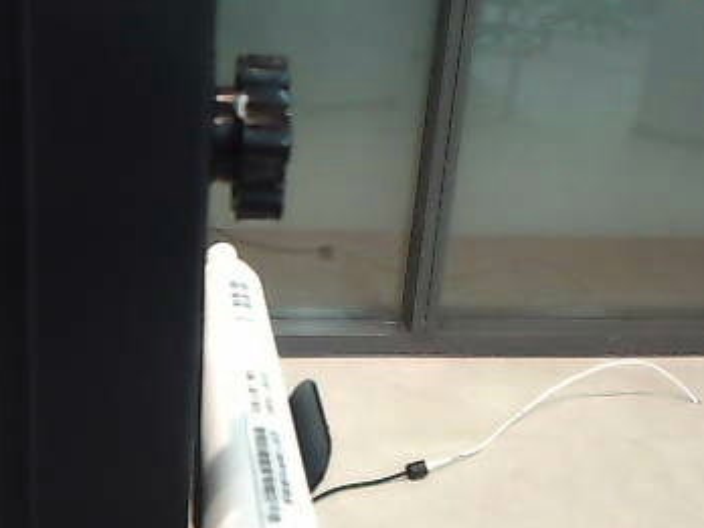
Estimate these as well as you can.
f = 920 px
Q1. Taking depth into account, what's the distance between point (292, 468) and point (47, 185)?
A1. 5 centimeters

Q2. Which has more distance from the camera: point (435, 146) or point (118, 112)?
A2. point (435, 146)

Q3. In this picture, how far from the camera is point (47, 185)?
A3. 10 centimeters

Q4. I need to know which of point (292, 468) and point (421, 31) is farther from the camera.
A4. point (421, 31)

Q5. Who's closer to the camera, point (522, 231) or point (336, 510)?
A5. point (336, 510)

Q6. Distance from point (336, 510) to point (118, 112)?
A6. 145 centimeters

